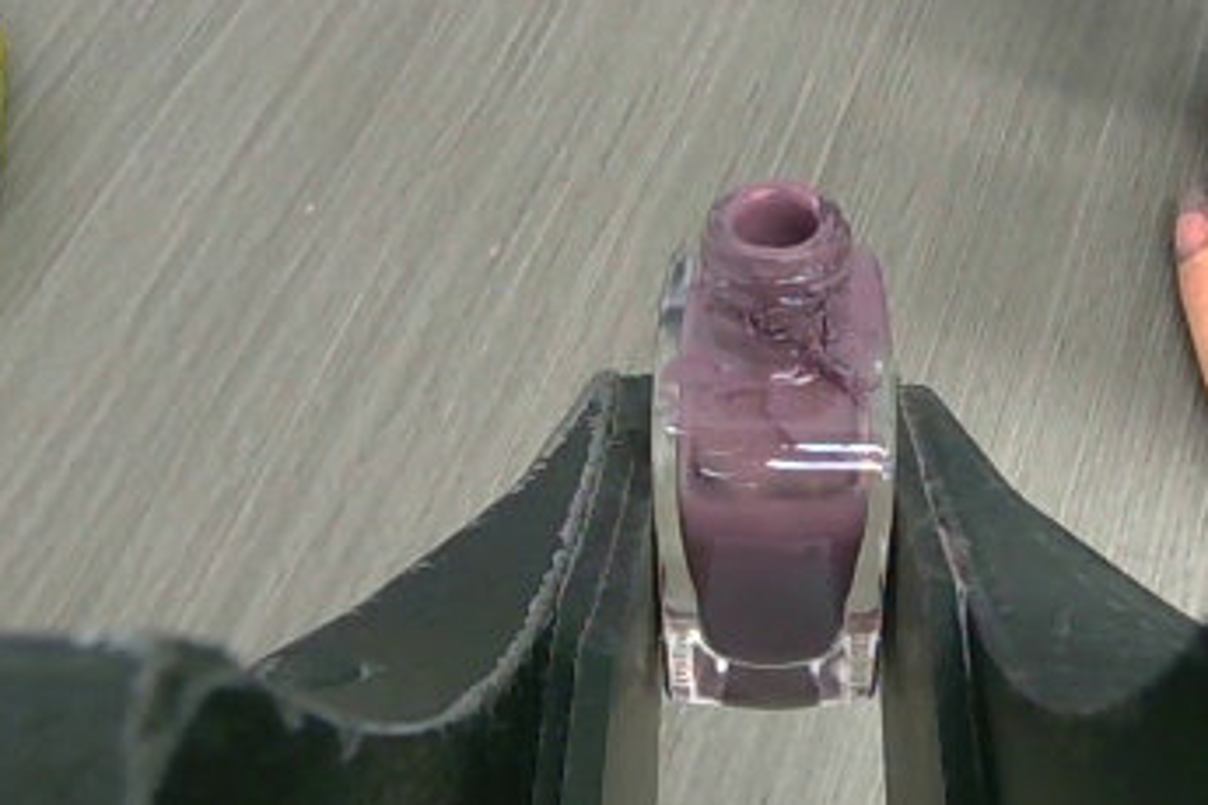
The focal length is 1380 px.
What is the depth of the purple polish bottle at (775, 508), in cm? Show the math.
Real size ≈ 4.6 cm
Opposite edges: (775, 183), (775, 705)
Size in pixels = 705 − 183 = 522 px
Distance from the camera = focal length × real size / size in pixels = 1380 × 4.6 / 522 = 12.2 cm
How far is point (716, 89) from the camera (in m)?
0.462
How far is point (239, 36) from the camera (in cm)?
47.4
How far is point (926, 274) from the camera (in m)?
0.428
